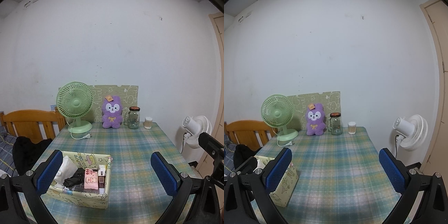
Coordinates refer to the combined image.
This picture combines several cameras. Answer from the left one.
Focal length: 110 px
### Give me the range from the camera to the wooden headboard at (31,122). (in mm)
813 mm

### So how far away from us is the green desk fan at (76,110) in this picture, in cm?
57 cm

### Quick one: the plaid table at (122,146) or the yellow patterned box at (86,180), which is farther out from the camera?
the plaid table

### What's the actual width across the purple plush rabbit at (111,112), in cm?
14 cm

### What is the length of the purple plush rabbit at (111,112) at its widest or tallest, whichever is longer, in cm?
22 cm

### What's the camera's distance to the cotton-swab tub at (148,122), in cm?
68 cm

